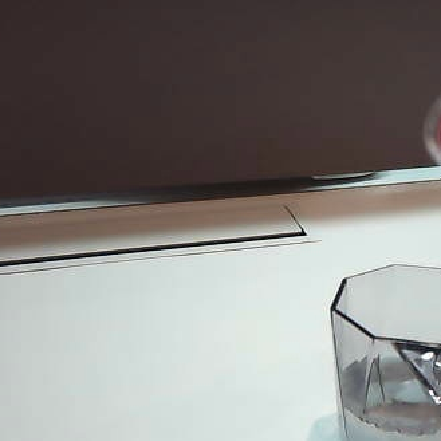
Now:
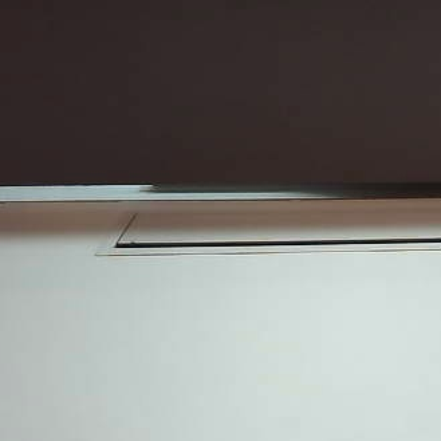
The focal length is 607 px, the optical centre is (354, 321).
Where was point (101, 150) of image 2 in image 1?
out of view
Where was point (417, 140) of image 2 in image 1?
[218, 140]
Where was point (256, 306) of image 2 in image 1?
[46, 327]
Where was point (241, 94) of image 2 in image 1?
[16, 101]
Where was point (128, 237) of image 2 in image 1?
out of view
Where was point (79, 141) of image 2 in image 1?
out of view
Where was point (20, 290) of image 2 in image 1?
out of view
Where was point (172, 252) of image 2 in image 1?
out of view
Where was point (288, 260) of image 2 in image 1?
[86, 274]
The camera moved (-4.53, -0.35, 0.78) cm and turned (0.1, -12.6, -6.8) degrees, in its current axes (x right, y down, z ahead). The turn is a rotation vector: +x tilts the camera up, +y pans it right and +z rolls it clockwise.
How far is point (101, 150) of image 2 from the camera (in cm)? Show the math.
Same point in image 1: out of view, so can't triangulate
Estimated depth ≈ 66.0 cm
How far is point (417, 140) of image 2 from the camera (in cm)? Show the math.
Same point in image 1: (218, 140)
Lens distortion: small
Corrected for the turn = (218, 140) rotated by (-0.1, 12.6, 6.8) degrees = (375, 138)
Disparity in x = 375 - 417 = -42 px
Pixels from centre = 375 - 354 = 21 px
Depth = (focal length · move right - pixels from centre · move ahead) / disparity = (607 · (-4.53) - 21 · 0.78) / (-42) = (-2749.71 - 16.38) / (-42) = -2766.09 / (-42) = 65.9 cm
